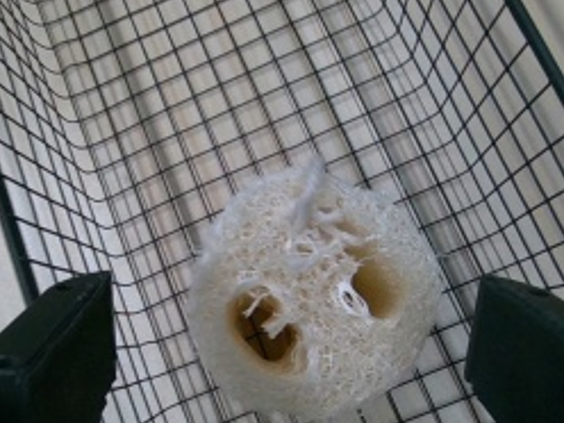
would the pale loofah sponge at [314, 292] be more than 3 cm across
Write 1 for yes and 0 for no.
1

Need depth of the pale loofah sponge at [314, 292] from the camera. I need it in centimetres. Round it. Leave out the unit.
12

